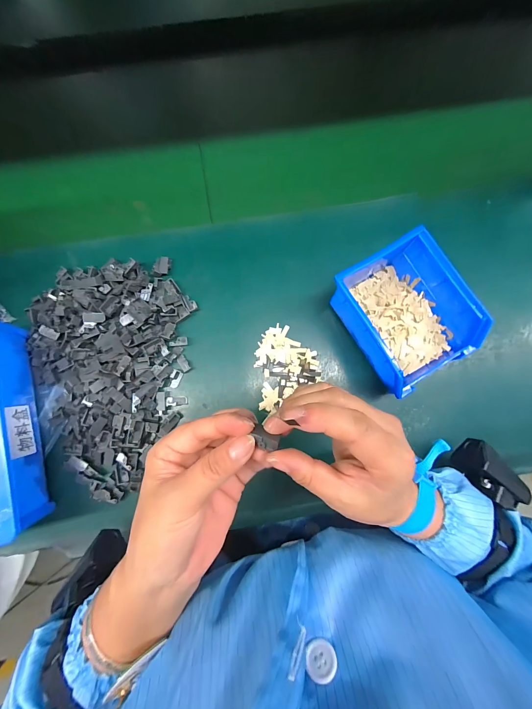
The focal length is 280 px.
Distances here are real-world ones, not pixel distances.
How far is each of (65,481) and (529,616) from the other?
1.391ft

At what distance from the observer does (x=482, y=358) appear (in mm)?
330

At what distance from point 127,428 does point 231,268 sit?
0.725 ft

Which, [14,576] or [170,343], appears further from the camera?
[14,576]

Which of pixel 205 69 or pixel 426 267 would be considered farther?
pixel 205 69

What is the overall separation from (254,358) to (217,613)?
22.0cm

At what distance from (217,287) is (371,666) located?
34.6cm

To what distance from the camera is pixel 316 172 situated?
400 mm

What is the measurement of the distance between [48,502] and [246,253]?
1.150 feet

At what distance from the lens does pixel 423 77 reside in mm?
664

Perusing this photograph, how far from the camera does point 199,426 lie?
0.580 feet

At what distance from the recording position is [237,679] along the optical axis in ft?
0.53

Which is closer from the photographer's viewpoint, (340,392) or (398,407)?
(340,392)

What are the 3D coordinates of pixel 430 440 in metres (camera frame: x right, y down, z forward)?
(0.186, 0.097, 0.311)

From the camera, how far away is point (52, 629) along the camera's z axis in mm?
206

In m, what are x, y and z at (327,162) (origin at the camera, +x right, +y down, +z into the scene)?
(0.090, -0.280, 0.401)

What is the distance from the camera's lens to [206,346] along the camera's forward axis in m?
0.33

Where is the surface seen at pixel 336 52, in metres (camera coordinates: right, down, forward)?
(0.175, -0.749, 0.681)

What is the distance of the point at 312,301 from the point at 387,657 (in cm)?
29.7

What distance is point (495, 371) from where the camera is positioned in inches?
12.89

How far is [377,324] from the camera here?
1.027 feet

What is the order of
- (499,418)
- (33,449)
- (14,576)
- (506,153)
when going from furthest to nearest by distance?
1. (14,576)
2. (506,153)
3. (499,418)
4. (33,449)

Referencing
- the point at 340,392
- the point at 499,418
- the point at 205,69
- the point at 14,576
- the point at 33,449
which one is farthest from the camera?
the point at 205,69
